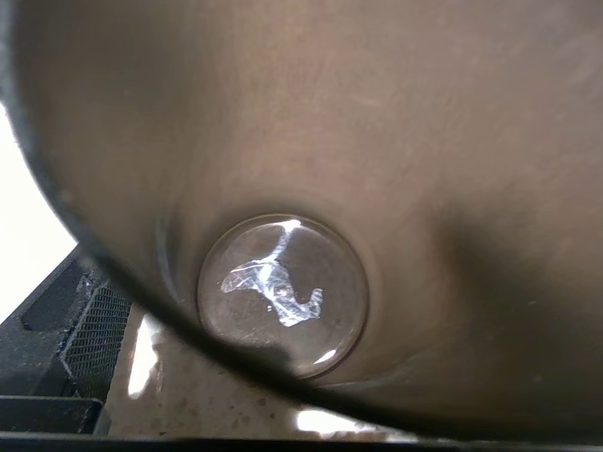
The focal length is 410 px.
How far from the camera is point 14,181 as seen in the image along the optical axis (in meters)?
0.140

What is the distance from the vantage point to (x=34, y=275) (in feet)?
0.420

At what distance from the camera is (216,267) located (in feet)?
0.469

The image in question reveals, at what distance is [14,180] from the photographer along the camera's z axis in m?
0.140

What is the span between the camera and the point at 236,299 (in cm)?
14.0

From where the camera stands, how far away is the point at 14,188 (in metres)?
0.139
